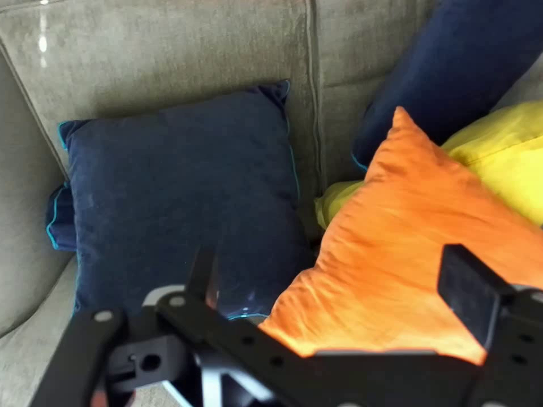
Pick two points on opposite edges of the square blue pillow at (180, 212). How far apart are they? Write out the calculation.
Actual size ≈ 37.1 cm
Endpoints: (75, 229), (298, 195)
Size in the image = √((298 - 75)² + (229 - 195)²) = 226 px
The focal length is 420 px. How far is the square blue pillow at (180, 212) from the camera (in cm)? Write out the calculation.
Distance = focal length × actual size / size in the image = 420 × 37.1 / 226 = 68.9 cm
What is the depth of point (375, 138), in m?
0.656
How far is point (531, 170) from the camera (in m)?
0.547
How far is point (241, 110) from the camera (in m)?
0.693
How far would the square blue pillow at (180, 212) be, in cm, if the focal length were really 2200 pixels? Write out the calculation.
Distance = focal length × actual size / size in the image = 2200 × 37.1 / 226 = 361.2 cm
